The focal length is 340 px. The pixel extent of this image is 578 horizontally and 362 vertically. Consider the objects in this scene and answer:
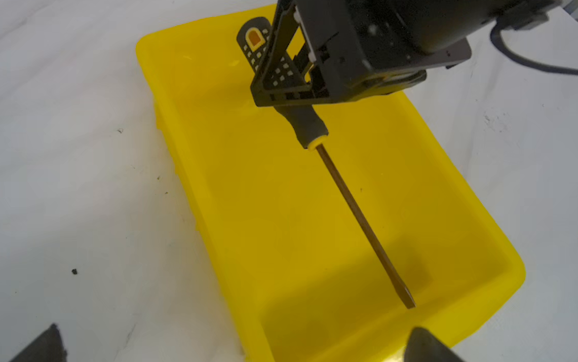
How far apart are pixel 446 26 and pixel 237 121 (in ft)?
0.649

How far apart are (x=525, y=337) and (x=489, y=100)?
221 mm

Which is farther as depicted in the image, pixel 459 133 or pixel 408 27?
pixel 459 133

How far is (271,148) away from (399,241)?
0.126 meters

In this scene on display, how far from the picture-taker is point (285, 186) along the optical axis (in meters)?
0.289

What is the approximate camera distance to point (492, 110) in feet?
1.307

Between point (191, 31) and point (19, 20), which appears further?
point (19, 20)

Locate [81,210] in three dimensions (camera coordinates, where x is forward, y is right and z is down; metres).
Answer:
(0.234, -0.152, 0.020)

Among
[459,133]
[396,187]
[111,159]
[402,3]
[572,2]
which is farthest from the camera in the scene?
[572,2]

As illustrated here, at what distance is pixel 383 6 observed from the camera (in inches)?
5.26

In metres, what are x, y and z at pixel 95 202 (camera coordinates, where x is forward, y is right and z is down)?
(0.239, -0.144, 0.015)

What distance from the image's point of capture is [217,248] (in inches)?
7.35

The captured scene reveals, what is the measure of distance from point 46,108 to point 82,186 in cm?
7.4

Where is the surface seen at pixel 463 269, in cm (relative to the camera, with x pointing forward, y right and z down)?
(26.9, 11.9, 5.7)

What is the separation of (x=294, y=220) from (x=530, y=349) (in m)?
0.200

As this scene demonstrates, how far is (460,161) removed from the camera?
1.175 feet

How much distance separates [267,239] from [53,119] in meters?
0.194

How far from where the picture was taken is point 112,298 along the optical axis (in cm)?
22.2

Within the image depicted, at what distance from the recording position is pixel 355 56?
0.122 metres

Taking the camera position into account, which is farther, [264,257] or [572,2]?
[572,2]

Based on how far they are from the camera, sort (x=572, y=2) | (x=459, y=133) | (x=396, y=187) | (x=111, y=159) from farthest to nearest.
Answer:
(x=572, y=2) > (x=459, y=133) > (x=396, y=187) > (x=111, y=159)

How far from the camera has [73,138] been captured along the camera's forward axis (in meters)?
0.251

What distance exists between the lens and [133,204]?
247 mm
